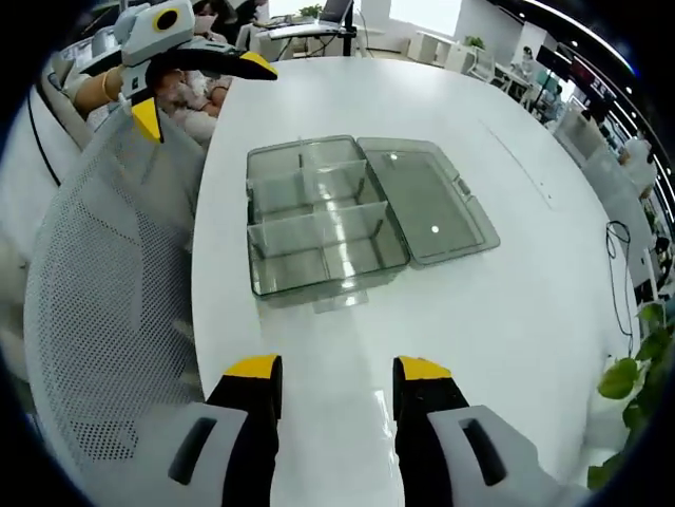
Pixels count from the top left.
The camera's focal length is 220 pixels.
| closer: pixel column 419, row 115 or pixel column 348, row 434 | Pixel column 348, row 434 |
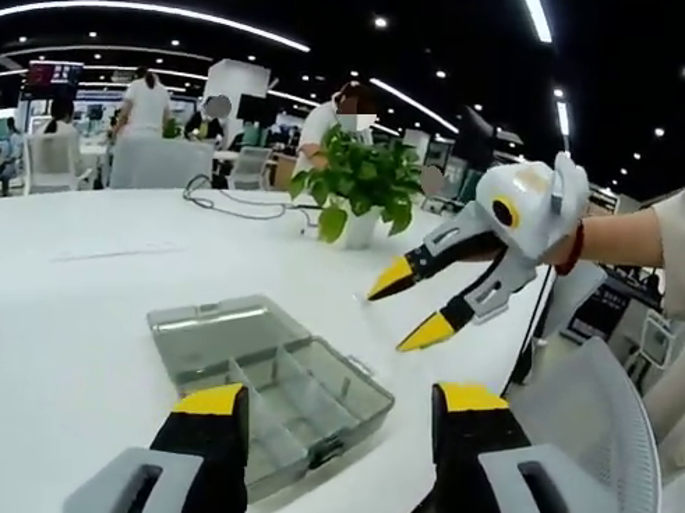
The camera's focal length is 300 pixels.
| closer: pixel column 349, row 286 or pixel column 408, row 218 | Pixel column 349, row 286 |
